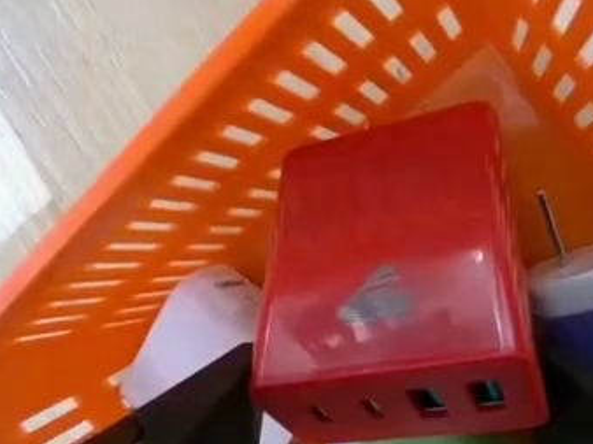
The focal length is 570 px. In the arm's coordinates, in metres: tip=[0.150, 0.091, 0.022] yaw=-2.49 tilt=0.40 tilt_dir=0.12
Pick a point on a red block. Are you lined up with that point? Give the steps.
Red block: at (393, 334)
Spot straight below the gripper: (402, 367)
Error right in the picture ≈ 0.005 m
Error up in the picture ≈ 0.014 m
Picture right, in the arm's axes = (cos(yaw), sin(yaw)) = (cos(-2.49), sin(-2.49)) = (-0.795, -0.606)
Picture up, in the arm's axes = (-sin(yaw), cos(yaw)) = (0.606, -0.795)
Move = error right × picture right + error up × picture up = 0.005 × (-0.795, -0.606) + 0.014 × (0.606, -0.795) = (0.005, -0.014) m
Target = tip + move = (0.150, 0.091) + (0.005, -0.014) = (0.155, 0.077) m
Length of the move = √(0.005² + (-0.014)²) = 0.015 m
Lined up (within 0.02 m)? 0.015 < 0.02, so yes
